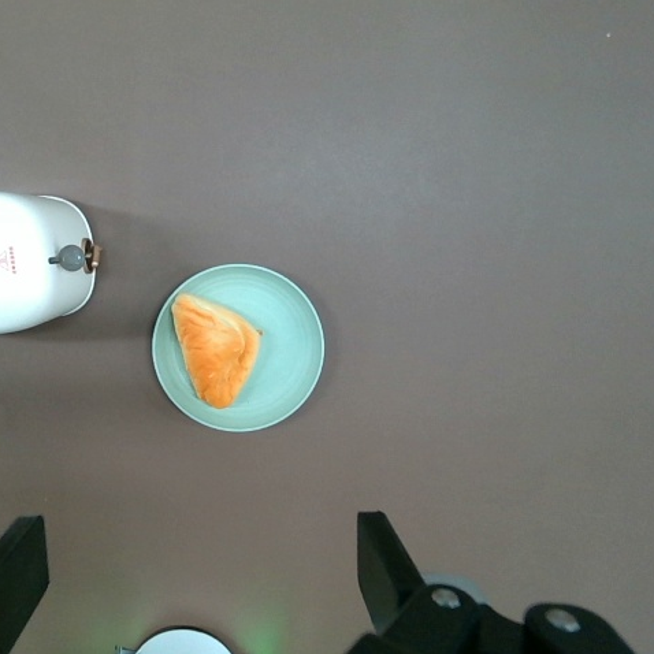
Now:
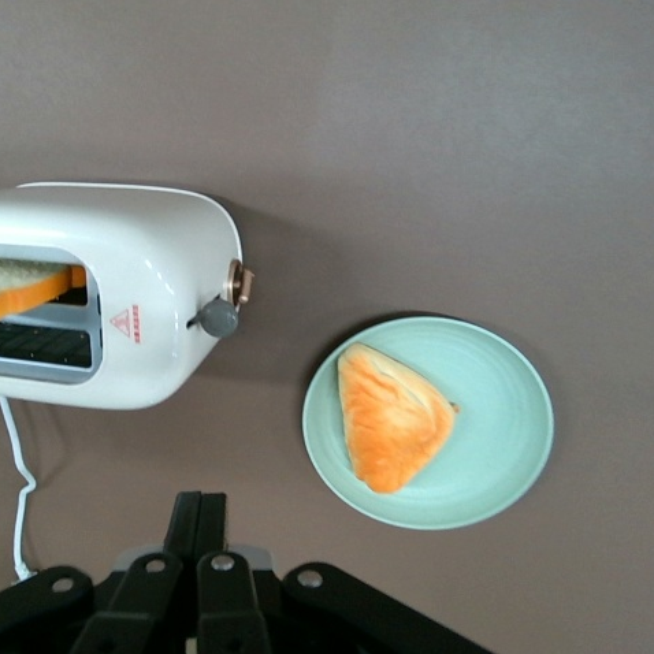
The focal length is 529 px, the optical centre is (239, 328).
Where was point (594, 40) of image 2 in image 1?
[294, 83]
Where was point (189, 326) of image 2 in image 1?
[51, 262]
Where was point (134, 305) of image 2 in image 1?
[10, 247]
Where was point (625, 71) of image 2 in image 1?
[315, 100]
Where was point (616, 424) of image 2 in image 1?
[367, 329]
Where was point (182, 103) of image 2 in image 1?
[38, 136]
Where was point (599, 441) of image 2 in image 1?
[360, 342]
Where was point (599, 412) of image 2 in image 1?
[355, 321]
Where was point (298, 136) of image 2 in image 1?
[123, 153]
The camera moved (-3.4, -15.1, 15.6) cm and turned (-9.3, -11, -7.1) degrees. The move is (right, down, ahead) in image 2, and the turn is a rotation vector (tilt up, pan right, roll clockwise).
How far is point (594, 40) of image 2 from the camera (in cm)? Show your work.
Same point in image 1: (294, 83)
Lens distortion: small
Without the rotation = (294, 83) rotated by (9.3, 11, 7.1) degrees = (452, -29)
Disparity in x = 452 - 594 = -142 px
Pixels from centre = 452 - 239 = 213 px
Depth = (focal length * move right - pixels from centre * move ahead) / disparity = (529 * (-3.4) - 213 * 15.6) / (-142) = (-1798.6 - 3322.8) / (-142) = -5121.4 / (-142) = 36.1 cm
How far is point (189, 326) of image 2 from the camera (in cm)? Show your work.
Same point in image 1: (51, 262)
Lens distortion: small
Without the rotation = (51, 262) rotated by (9.3, 11, 7.1) degrees = (169, 161)
Disparity in y = 161 - 326 = -165 px
Pixels from centre = 161 - 328 = -167 px
Depth = (focal length * move down - pixels from centre * move ahead) / disparity = (529 * (-15.1) - (-167) * 15.6) / (-165) = (-7987.9 - (-2605.2)) / (-165) = -5382.7 / (-165) = 32.6 cm
